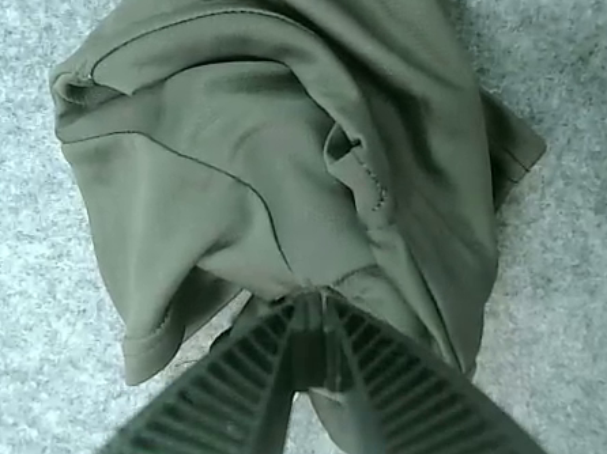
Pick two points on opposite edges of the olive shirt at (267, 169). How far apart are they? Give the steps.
Actual span ~ 16.9 cm
Opposite edges: (90, 220), (499, 104)
Apparent span = sqrt((499 - 90)**2 + (220 - 104)**2) = 425 px
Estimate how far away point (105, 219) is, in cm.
24.6
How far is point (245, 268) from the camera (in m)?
0.20
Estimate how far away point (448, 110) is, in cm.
20.2
